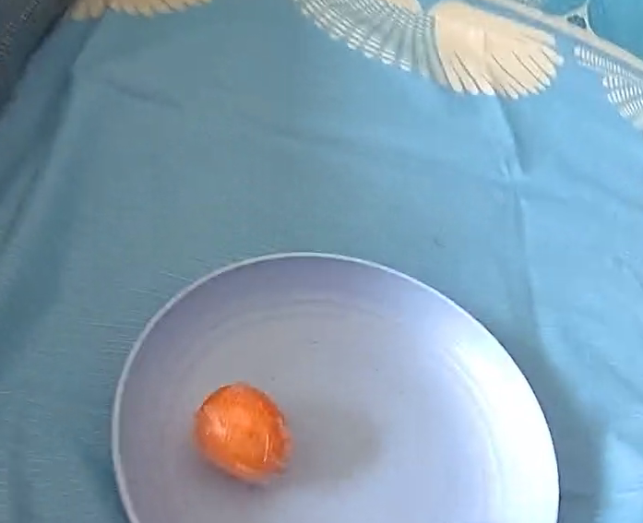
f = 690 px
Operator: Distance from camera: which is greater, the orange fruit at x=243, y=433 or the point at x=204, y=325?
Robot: the point at x=204, y=325
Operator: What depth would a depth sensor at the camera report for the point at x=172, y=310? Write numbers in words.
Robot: twelve inches
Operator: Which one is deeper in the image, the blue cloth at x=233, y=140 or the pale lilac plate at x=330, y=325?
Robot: the blue cloth
